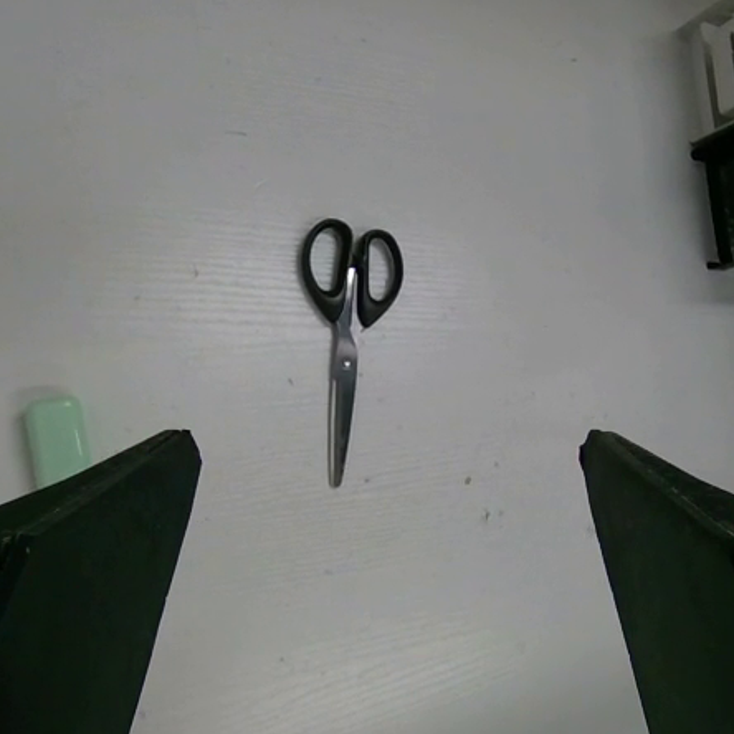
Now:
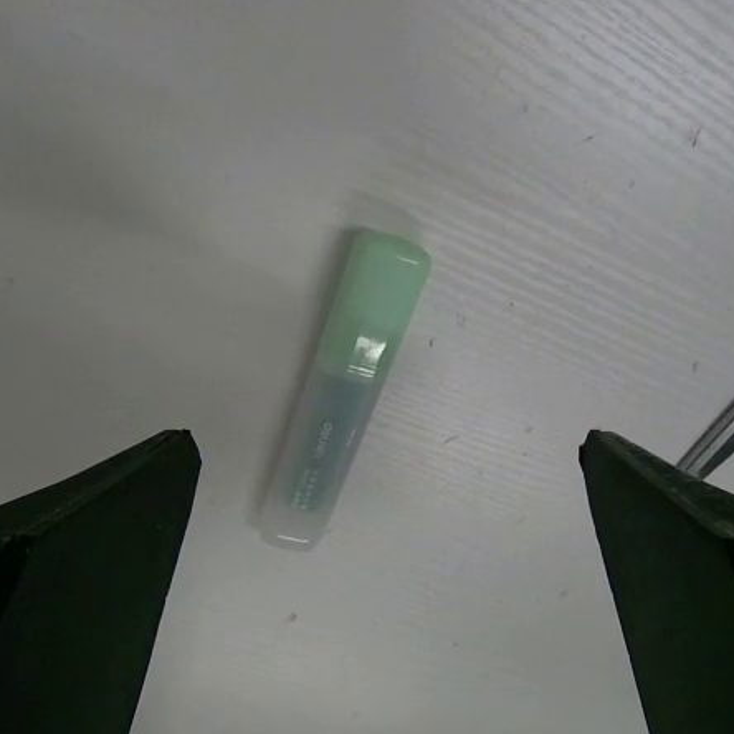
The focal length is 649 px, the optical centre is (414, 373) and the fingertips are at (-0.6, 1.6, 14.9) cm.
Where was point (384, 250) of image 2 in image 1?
[45, 406]
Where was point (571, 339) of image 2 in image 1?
[207, 404]
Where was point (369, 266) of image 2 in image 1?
[42, 421]
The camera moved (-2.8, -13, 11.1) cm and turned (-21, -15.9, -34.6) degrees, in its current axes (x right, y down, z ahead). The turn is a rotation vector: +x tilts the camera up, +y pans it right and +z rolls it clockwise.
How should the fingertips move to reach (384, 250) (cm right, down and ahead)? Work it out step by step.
Same point in image 1: (45, 406)
Lens distortion: small
With the camera's turn undone = (45, 406) rotated by (21, 15.9, 34.6) degrees = (338, 16)
Disparity in y = 16 − 250 = -234 px
Pixels from centre = 16 − 373 = -357 px
Depth = (focal length × move down − pixels from centre × move ahead) ÷ disparity = (649 × (-13) − (-357) × 11.1) ÷ (-234) = (-8437 − (-3962.7)) ÷ (-234) = -4474.3 ÷ (-234) = 19.1 cm
Right of the camera = (x − centre x) × depth ÷ focal length = (384 − 414) × 19.1 ÷ 649 = -0.9 cm
Down from the camera = (y − centre y) × depth ÷ focal length = (250 − 373) × 19.1 ÷ 649 = -3.6 cm
From the fingertips = (right, down, depth) − fingertips = (-0.9, -3.6, 19.1) − (-0.6, 1.6, 14.9) = (-0.3, -5.2, 4.2) cm
Is that point where the fingertips would close? no
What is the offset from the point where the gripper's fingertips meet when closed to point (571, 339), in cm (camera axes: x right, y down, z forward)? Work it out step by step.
Same point in image 1: (207, 404)
Lens distortion: small
With the camera's turn undone = (207, 404) rotated by (21, 15.9, 34.6) degrees = (469, 100)
Disparity in y = 100 − 339 = -239 px
Pixels from centre = 100 − 373 = -273 px
Depth = (focal length × move down − pixels from centre × move ahead) ÷ disparity = (649 × (-13) − (-273) × 11.1) ÷ (-239) = (-8437 − (-3030.3)) ÷ (-239) = -5406.7 ÷ (-239) = 22.6 cm
Right of the camera = (x − centre x) × depth ÷ focal length = (571 − 414) × 22.6 ÷ 649 = 5.5 cm
Down from the camera = (y − centre y) × depth ÷ focal length = (339 − 373) × 22.6 ÷ 649 = -1.2 cm
From the fingertips = (right, down, depth) − fingertips = (5.5, -1.2, 22.6) − (-0.6, 1.6, 14.9) = (6.1, -2.8, 7.7) cm
Is that point where the fingertips would close? no
